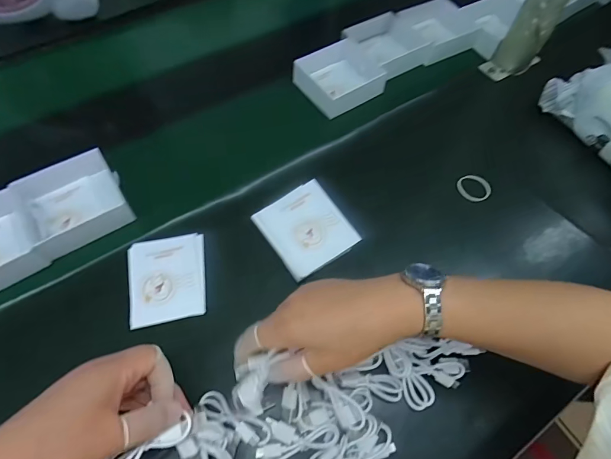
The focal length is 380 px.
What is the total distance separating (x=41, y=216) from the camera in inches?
17.02

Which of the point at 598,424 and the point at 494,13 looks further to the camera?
the point at 494,13

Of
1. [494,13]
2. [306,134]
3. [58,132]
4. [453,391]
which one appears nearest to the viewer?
[453,391]

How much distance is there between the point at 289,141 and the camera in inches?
21.14

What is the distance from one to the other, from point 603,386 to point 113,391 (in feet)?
1.046

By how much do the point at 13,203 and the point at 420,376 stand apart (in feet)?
1.560

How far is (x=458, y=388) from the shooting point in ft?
1.178

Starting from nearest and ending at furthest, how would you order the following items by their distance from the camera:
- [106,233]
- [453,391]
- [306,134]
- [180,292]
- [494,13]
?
[453,391] → [180,292] → [106,233] → [306,134] → [494,13]

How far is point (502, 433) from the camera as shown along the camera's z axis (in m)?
0.349

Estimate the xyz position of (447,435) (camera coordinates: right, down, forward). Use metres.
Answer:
(0.134, 0.195, 0.355)

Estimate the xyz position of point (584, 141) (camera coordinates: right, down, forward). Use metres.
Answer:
(0.370, -0.117, 0.498)

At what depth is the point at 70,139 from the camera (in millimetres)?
773

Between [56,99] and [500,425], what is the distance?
2.848 feet

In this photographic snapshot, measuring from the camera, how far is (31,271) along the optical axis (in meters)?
0.415

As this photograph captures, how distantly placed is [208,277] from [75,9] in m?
0.514

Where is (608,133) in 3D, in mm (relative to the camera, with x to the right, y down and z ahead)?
(379, -120, 469)

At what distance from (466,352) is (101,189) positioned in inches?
18.16

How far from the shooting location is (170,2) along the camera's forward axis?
0.699 metres

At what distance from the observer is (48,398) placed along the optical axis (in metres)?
0.241

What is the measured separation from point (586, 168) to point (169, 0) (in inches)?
29.19

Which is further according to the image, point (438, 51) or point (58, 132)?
point (58, 132)

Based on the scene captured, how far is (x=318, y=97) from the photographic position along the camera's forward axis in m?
0.533

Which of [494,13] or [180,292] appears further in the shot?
[494,13]
